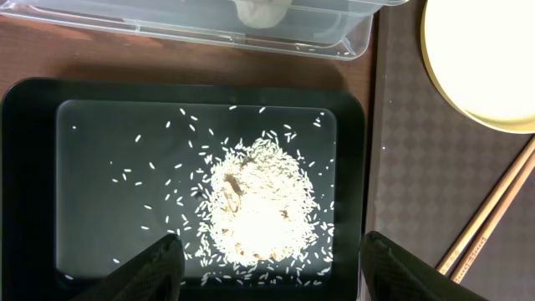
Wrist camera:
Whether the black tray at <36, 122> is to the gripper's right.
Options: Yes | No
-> No
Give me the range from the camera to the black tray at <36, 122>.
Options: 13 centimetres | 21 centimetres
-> 21 centimetres
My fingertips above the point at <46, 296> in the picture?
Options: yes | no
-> yes
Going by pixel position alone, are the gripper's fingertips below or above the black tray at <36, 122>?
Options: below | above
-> below
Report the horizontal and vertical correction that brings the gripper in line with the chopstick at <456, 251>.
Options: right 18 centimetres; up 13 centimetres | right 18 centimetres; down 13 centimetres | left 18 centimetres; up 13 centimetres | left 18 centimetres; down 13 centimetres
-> right 18 centimetres; down 13 centimetres
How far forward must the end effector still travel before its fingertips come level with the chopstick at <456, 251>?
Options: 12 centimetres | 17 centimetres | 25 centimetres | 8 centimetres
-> 12 centimetres
